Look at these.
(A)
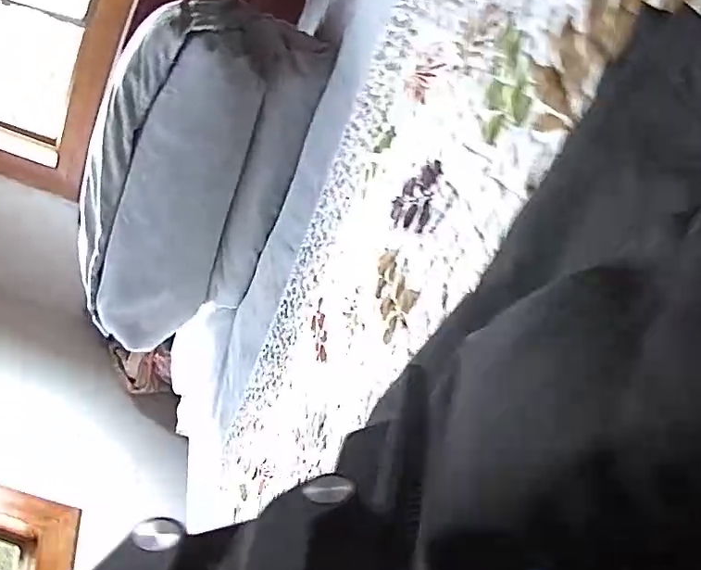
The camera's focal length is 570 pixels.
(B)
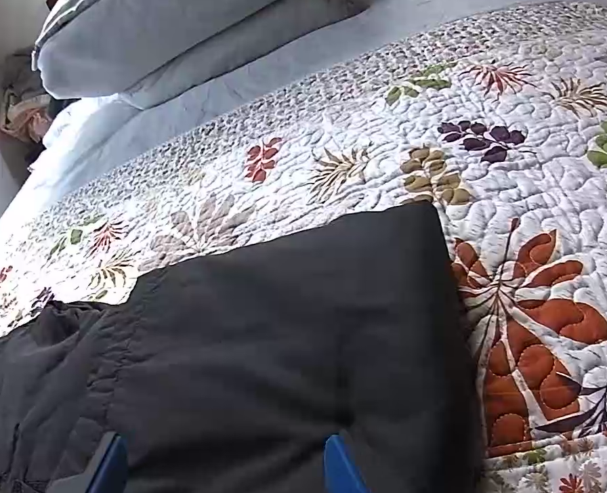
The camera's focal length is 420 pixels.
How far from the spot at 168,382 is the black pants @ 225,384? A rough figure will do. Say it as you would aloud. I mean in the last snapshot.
four centimetres
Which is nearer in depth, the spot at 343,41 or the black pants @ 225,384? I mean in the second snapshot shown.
the black pants @ 225,384
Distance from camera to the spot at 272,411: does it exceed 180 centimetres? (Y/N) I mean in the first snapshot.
N
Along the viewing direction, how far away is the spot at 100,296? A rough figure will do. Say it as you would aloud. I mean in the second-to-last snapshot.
one hundred nineteen centimetres
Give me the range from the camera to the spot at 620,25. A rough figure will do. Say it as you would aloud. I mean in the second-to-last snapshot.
twenty-two centimetres
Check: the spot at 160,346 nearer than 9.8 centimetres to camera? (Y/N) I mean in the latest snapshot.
N
